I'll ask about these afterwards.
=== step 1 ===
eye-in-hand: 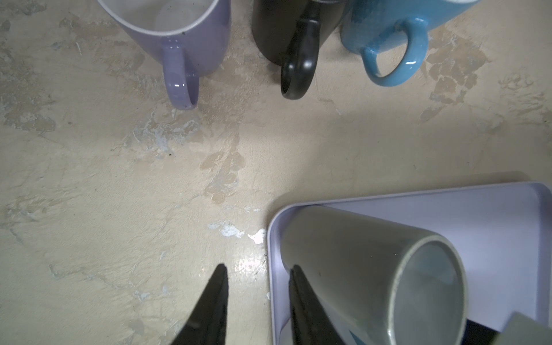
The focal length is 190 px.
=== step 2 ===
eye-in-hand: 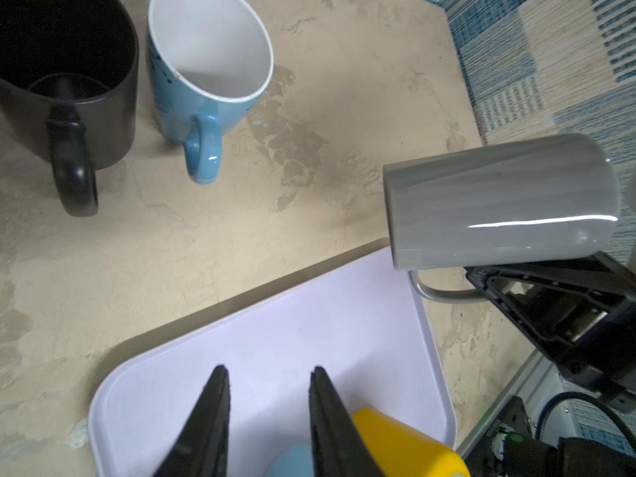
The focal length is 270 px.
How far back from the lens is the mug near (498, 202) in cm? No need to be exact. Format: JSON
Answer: {"answer_cm": 18}
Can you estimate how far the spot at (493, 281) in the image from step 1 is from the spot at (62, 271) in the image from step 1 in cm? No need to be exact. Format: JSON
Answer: {"answer_cm": 52}
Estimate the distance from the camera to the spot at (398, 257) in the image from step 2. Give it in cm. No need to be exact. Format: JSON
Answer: {"answer_cm": 20}
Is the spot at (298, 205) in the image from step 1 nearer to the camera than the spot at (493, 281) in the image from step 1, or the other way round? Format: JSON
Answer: {"answer": "spot at (298, 205) in the image from step 1"}
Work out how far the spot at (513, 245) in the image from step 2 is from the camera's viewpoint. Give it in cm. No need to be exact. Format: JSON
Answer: {"answer_cm": 18}
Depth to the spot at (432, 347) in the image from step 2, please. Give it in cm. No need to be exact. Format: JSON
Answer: {"answer_cm": 40}
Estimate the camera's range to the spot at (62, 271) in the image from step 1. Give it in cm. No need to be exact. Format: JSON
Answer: {"answer_cm": 20}
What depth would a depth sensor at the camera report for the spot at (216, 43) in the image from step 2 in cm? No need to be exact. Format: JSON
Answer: {"answer_cm": 20}
